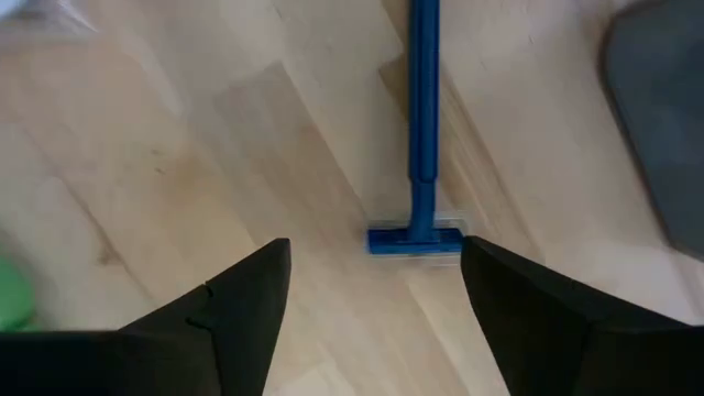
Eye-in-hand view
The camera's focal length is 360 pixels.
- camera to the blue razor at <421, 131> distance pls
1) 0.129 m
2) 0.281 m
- 1
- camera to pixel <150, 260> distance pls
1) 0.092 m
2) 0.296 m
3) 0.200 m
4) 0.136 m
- 4
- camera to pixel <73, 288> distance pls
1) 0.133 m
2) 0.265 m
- 1
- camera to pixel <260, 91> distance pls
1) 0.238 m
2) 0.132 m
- 2
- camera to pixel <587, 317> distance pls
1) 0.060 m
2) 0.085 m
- 1
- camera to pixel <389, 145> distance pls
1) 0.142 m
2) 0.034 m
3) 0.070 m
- 1
